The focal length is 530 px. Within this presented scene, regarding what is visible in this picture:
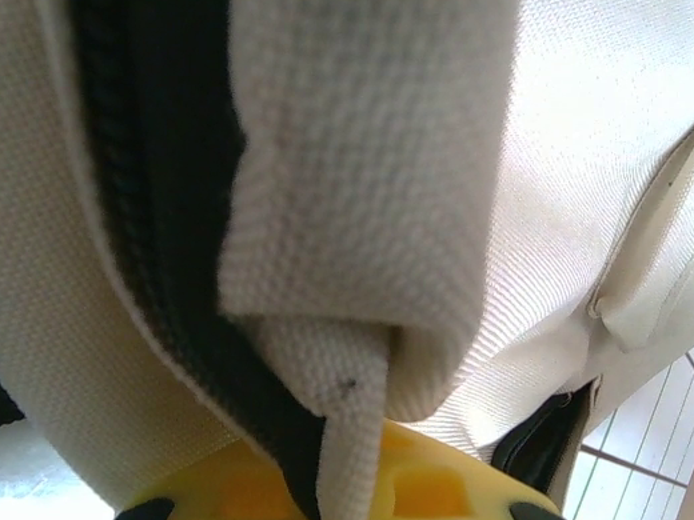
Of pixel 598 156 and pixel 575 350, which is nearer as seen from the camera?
pixel 598 156

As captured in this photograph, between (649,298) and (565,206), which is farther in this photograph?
(649,298)

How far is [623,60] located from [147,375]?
0.129 m

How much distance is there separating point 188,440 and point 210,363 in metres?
0.030

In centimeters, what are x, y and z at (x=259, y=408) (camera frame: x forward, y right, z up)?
(6.4, -1.1, -1.8)

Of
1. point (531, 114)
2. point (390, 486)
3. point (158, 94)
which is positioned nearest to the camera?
point (158, 94)

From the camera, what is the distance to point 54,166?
0.216ft

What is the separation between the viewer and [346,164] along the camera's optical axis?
0.164 ft

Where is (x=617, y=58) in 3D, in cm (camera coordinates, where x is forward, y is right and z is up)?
(12.8, 6.6, 4.9)

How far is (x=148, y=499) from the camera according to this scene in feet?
0.212

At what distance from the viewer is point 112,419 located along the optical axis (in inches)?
3.16

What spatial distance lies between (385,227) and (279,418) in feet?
0.092

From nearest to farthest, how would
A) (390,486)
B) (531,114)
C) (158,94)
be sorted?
(158,94) < (390,486) < (531,114)

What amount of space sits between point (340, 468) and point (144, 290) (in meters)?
0.031

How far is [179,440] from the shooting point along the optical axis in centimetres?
8.4

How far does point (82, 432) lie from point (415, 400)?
5.1cm

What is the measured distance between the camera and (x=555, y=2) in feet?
0.360

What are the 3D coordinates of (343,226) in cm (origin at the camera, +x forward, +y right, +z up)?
(5.2, 0.0, 0.3)

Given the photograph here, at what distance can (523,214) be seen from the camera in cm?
12.9

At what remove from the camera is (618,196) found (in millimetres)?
158

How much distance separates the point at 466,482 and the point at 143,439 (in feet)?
0.162

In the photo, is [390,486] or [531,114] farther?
[531,114]

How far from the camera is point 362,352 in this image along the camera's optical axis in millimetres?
61
